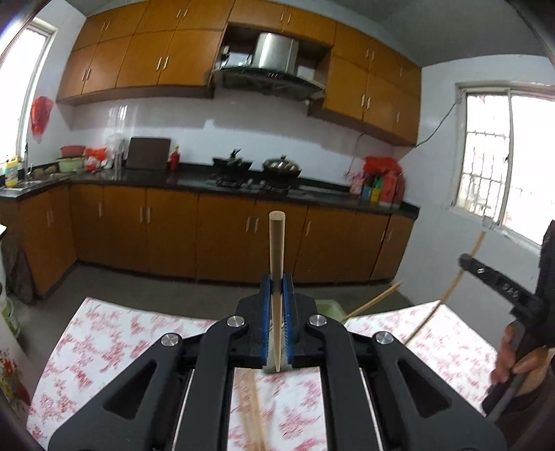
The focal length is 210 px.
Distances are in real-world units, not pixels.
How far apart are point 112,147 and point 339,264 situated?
7.608 ft

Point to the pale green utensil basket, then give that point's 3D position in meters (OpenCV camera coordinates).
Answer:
[329, 307], at (0.099, 0.153, 0.374)

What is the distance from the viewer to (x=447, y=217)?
1.431 metres

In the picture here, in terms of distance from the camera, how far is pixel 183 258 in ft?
4.733

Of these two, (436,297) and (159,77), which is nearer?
(159,77)

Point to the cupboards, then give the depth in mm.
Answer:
(222, 236), 1451 mm

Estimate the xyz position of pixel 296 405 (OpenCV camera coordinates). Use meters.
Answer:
(0.035, 0.319, 0.279)

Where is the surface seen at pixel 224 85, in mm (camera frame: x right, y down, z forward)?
(-445, -1206, 1514)

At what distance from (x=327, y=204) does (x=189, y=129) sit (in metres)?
1.355

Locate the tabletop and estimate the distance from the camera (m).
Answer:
(114, 333), 0.318 m

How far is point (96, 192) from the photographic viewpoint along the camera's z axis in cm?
111.9

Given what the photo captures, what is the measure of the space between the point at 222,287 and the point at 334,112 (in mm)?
1674

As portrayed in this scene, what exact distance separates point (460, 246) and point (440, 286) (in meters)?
0.404

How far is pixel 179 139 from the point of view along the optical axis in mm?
1663

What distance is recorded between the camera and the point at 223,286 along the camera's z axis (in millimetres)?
1607

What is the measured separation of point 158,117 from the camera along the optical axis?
1547mm

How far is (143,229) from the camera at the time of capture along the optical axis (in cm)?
130.0

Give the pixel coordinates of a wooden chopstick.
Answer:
(276, 277)

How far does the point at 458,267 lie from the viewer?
50.36 inches

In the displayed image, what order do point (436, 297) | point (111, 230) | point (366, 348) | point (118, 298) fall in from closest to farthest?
point (366, 348)
point (118, 298)
point (111, 230)
point (436, 297)

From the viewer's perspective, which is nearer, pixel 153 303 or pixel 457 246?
pixel 153 303
